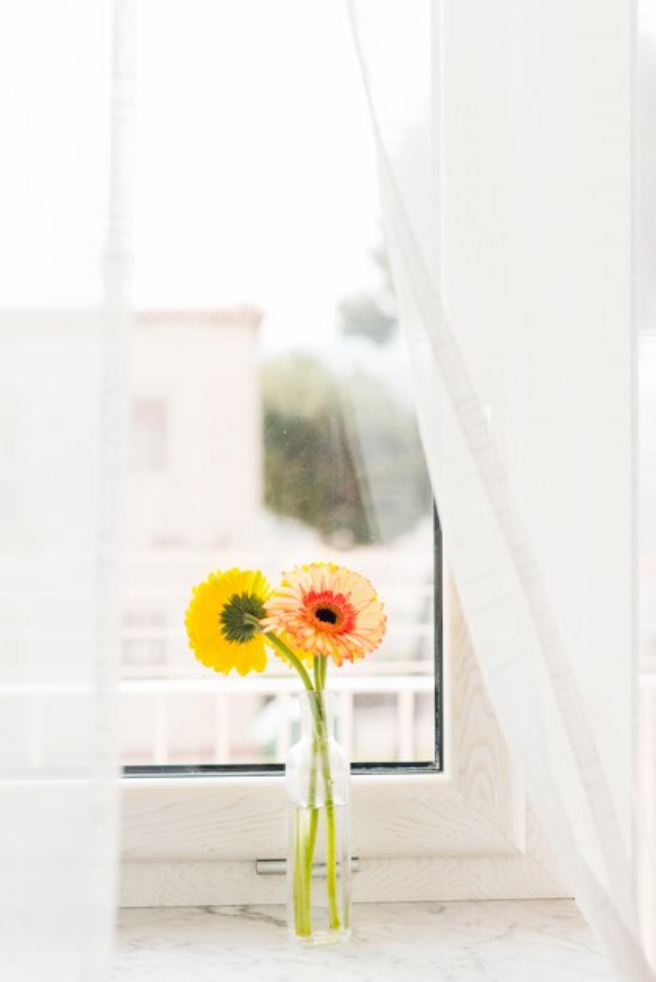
What's the range from the camera to the flower bouquet at 317,758, in m? No need to be exact.

1.5

Where along the depth axis is the green flower stem at 300,824, counting from the camera, in m? No need to be exact.

1.5

How far does the glass vase at 317,827 lie from the point of view of this shot, in m? No need to be exact.

1.6

Please tell me the depth of the orange gerbera flower at 327,612 as seen from the camera. In m, please. No need to be exact.

1.5

Which has the lower depth value, point 579,352 or point 410,722?

point 579,352

Quick one: depth of point 275,623, in m? No need to be exact.

1.5

